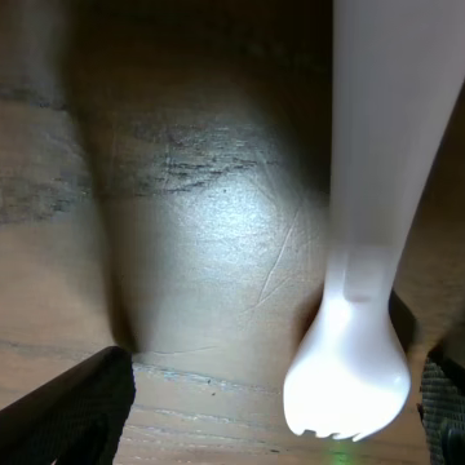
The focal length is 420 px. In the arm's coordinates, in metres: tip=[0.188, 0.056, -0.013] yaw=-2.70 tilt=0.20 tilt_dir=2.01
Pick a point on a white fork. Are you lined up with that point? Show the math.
White fork: at (404, 39)
Going straight down, the gripper lands at: (273, 363)
Gap right in the picture ≈ 0.017 m
Gap up in the picture ≈ 0.073 m
Picture right, in the arm's axes = (cos(yaw), sin(yaw)) = (cos(-2.70), sin(-2.70)) = (-0.904, -0.427)
Picture up, in the arm's axes = (-sin(yaw), cos(yaw)) = (0.427, -0.904)
Move = gap right * picture right + gap up * picture up = 0.017 * (-0.904, -0.427) + 0.073 * (0.427, -0.904) = (0.016, -0.073) m
Target = tip + move = (0.188, 0.056) + (0.016, -0.073) = (0.204, -0.017) m
Length of the move = sqrt(0.016^2 + (-0.073)^2) = 0.075 m
Lined up (within 0.02 m)? 0.075 >= 0.02, so no
